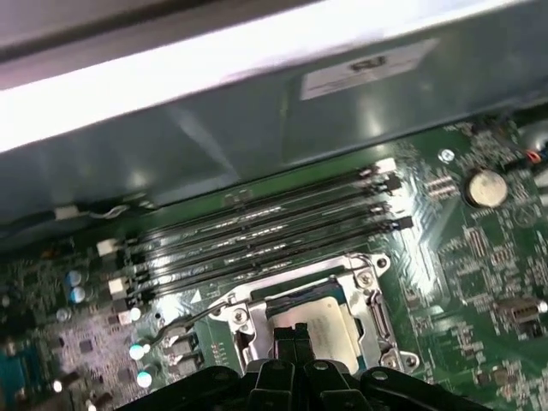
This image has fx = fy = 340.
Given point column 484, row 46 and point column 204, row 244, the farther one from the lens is point column 204, row 244.
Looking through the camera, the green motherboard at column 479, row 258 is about 18.6 centimeters away.
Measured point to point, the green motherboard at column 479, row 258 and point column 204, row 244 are 15.2 centimeters apart.
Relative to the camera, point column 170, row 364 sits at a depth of 18.4 centimeters.
